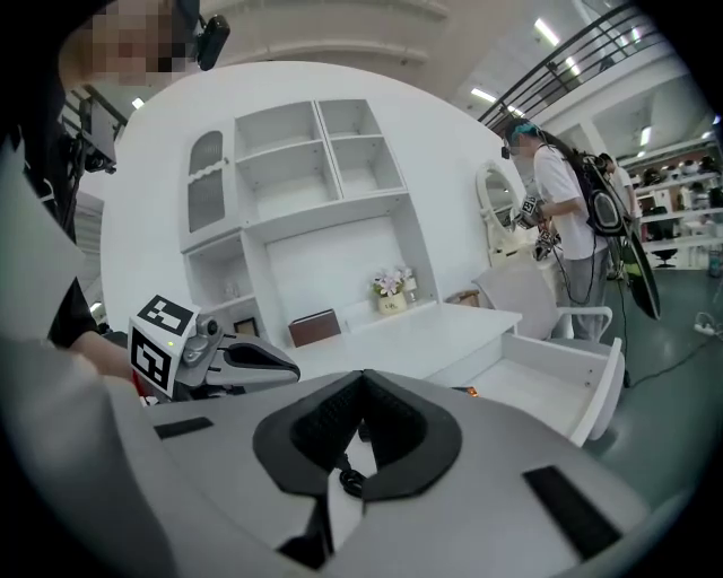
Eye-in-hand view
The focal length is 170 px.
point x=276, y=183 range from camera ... 79 centimetres
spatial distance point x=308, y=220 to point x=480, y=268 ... 116 centimetres
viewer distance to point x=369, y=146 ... 71 centimetres
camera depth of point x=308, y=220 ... 70 centimetres
